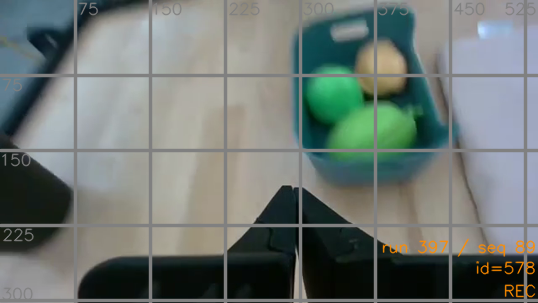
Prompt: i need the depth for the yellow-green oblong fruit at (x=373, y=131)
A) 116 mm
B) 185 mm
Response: B) 185 mm

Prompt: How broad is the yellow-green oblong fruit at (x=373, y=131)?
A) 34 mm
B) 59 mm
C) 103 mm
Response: B) 59 mm

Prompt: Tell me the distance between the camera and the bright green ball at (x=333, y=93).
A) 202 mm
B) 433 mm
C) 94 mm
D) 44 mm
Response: A) 202 mm

